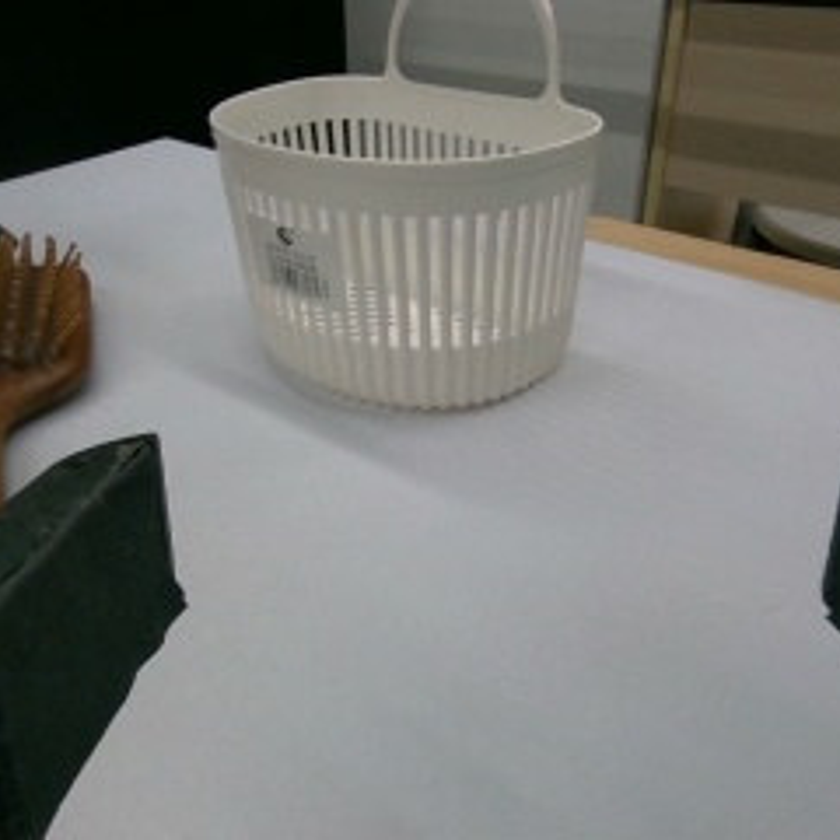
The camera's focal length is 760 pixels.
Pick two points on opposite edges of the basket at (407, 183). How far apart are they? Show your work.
Physical size ≈ 13.8 cm
Edges: (241, 246), (593, 169)
Apparent size = √((593 − 241)² + (246 − 169)²) = 360 px
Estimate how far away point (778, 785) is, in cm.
17.5
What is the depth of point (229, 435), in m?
0.295
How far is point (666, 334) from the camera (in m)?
0.358
